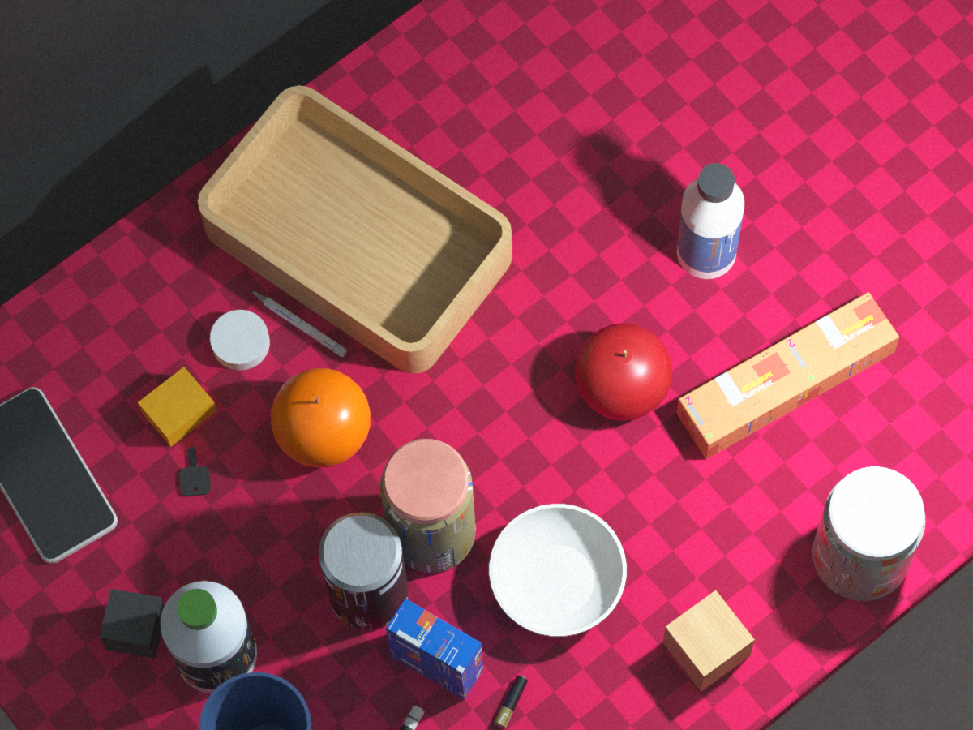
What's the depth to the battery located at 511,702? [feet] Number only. 7.7
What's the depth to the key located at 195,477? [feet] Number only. 7.9
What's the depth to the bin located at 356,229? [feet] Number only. 8.2
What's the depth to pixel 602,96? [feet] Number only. 8.3
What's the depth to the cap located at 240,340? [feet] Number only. 8.0
